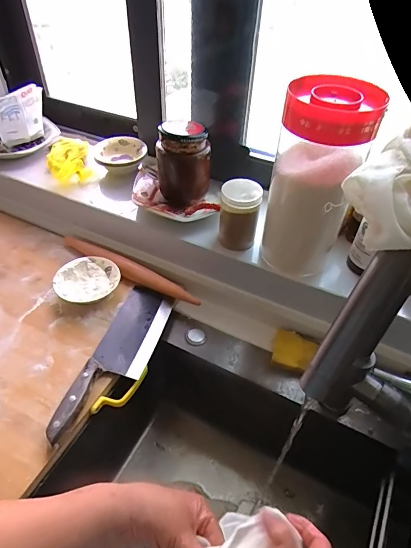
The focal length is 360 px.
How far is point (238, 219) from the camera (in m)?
0.567
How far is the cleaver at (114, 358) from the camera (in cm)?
55.3
